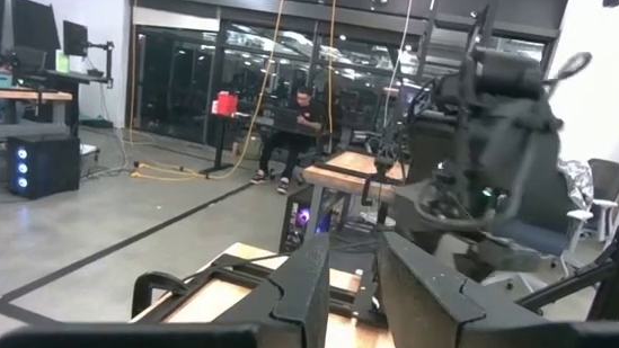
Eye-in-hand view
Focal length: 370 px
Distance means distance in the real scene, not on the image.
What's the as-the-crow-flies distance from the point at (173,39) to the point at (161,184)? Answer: Around 238.8 cm, point to point.
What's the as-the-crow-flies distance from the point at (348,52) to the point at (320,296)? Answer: Around 498.1 cm, point to point.
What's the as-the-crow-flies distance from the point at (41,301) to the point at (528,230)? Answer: Around 325.5 cm, point to point.
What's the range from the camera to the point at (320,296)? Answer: It's 7.3 cm away.
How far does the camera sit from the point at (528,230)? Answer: The camera is 275.6 cm from the point at (528,230).
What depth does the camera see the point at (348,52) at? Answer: About 476.2 cm from the camera.
